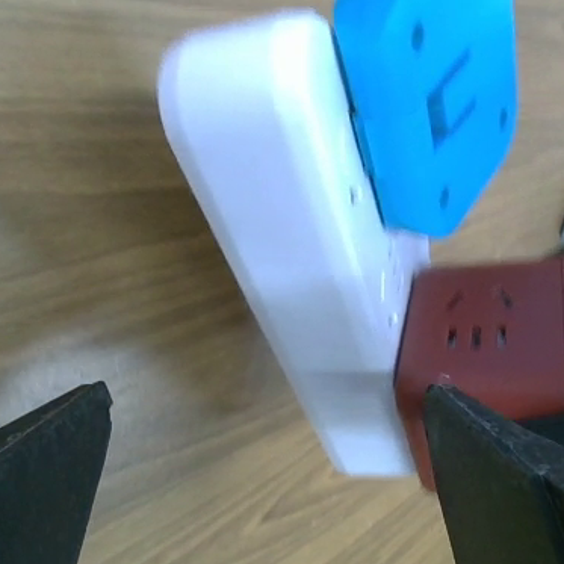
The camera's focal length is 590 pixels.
Must the gripper travel right to line up horizontally with the dark red cube plug, which stays where it is?
A. Yes
B. No
Answer: A. Yes
Hey, the gripper's getting a bit close to the bright blue adapter — which way should it scoot sideways to back off?
A. left
B. right
Answer: A. left
Toward the dark red cube plug in the image: is the white power strip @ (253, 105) moved up or down?
A. up
B. down
Answer: B. down
To put the dark red cube plug where the white power strip is, should it go right or left in the photo?
A. right
B. left
Answer: B. left
